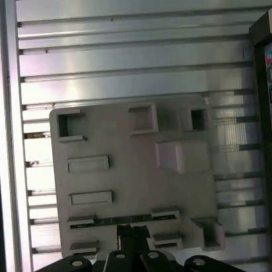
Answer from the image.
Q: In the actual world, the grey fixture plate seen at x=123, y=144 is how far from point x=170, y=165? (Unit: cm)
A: Around 9.9 cm.
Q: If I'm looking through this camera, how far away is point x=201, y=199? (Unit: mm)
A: 364 mm or so.
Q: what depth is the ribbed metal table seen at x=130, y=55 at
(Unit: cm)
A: Close to 37.0 cm.
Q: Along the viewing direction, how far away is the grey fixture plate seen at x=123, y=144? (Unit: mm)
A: It's 355 mm away.
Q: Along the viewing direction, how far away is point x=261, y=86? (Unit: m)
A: Depth: 0.365 m.
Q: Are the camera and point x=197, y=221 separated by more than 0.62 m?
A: Nope.
